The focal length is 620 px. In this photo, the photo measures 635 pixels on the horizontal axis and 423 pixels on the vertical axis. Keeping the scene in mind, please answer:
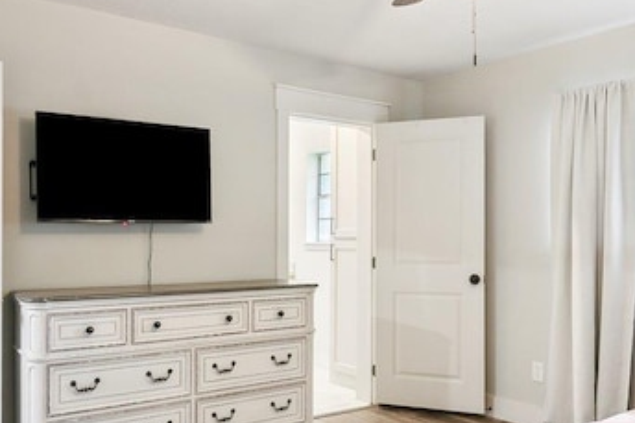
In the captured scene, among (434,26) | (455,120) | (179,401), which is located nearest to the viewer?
(179,401)

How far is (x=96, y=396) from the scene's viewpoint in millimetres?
2812

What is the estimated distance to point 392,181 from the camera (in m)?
4.57

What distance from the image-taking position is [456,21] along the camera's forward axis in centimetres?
360

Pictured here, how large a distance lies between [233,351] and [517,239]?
2103 millimetres

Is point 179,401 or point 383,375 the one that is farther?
point 383,375

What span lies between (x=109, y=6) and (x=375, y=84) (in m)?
2.03

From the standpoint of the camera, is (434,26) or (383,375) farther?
(383,375)

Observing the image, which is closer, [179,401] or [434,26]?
[179,401]

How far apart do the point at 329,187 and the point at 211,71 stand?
6.53ft

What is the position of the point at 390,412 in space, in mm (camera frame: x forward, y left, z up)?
(4312, -521, -1441)

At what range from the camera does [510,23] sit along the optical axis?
3.64m

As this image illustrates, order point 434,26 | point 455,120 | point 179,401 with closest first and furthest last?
point 179,401 < point 434,26 < point 455,120

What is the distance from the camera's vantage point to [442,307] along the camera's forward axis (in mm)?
4358

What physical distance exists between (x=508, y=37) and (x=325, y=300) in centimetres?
256

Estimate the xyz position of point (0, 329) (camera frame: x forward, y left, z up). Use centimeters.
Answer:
(286, 149, -56)

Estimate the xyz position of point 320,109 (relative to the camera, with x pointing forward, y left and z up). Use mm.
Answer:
(4299, -18, 692)

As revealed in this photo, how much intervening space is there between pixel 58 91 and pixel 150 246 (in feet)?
3.14

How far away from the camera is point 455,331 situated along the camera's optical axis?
4.30 metres

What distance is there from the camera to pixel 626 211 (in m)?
3.49

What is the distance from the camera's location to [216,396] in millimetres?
3185

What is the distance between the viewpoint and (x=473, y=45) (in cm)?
405

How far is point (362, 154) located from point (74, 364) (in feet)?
8.86
